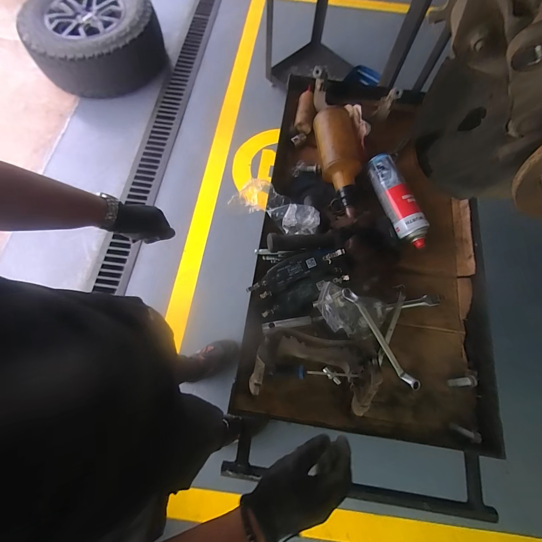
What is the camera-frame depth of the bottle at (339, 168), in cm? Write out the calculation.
Edges: (332, 106), (351, 217)
True size parallel to the image plane: about 25.4 cm
Size in pixels = sqrt((351 - 332)^2 + (217 - 106)^2) = 113 px
Focal length: about 290 px
Distance = focal length * true size / size in pixels = 290 * 25.4 / 113 = 65.2 cm
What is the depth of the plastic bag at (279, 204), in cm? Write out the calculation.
Edges: (241, 189), (319, 230)
True size parallel to the image plane: about 18.5 cm
Size in pixels = sqrt((319 - 241)^2 + (230 - 189)^2) = 88 px
Distance = focal length * true size / size in pixels = 290 * 18.5 / 88 = 61.0 cm
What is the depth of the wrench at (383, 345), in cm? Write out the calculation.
Edges: (344, 288), (416, 390)
True size parallel to the image plane: about 22.9 cm
Size in pixels = sqrt((416 - 344)^2 + (390 - 288)^2) = 125 px
Distance = focal length * true size / size in pixels = 290 * 22.9 / 125 = 53.1 cm
